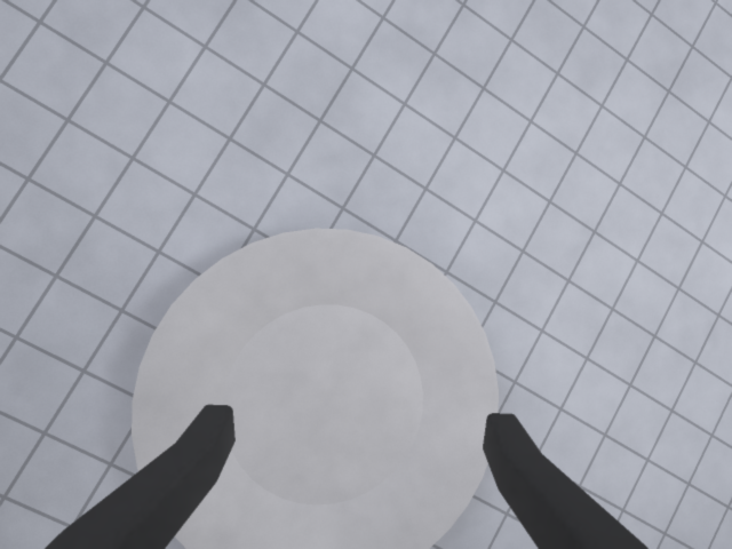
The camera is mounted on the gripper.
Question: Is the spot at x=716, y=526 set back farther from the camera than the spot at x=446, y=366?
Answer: Yes.

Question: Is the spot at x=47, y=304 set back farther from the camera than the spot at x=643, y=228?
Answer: No.

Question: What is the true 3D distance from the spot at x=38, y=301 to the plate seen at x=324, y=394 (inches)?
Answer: Around 7.3 inches, point to point.

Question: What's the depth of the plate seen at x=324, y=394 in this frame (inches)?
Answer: It's about 11.1 inches away.

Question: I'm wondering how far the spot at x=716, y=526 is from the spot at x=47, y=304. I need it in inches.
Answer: Approximately 20.4 inches.

